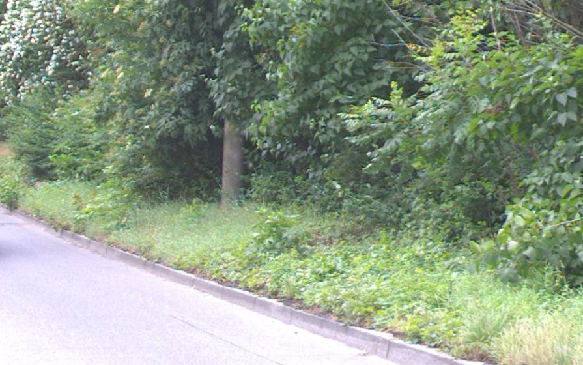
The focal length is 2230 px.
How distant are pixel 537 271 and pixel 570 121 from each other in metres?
1.30

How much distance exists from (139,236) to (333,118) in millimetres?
5775

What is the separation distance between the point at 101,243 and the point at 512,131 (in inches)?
518

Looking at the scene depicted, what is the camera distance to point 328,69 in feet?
69.4

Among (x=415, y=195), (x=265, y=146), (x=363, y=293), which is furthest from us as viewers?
(x=265, y=146)

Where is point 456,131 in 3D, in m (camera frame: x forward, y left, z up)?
(17.74, -1.32, 0.41)

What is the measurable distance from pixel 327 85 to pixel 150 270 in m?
3.65

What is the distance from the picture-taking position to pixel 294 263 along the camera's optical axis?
18.7 meters

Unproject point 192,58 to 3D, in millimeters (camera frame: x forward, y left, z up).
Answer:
(27025, 1196, 1478)

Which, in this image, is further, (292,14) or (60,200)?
(60,200)

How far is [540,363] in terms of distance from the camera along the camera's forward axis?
41.6ft

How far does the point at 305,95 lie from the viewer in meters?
21.4

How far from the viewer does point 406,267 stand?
1782 cm

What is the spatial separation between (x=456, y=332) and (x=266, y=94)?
35.6ft

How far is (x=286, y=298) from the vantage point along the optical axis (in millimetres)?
18817

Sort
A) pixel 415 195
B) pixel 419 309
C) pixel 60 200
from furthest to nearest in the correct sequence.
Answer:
pixel 60 200, pixel 415 195, pixel 419 309

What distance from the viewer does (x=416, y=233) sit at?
818 inches

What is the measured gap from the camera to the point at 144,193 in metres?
27.7

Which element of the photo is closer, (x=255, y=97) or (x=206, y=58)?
(x=255, y=97)

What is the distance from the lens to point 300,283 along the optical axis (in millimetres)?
18538

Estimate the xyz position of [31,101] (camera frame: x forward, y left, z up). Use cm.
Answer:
(4380, 506, 157)

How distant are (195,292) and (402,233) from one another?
6.63ft

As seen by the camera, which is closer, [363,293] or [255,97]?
[363,293]
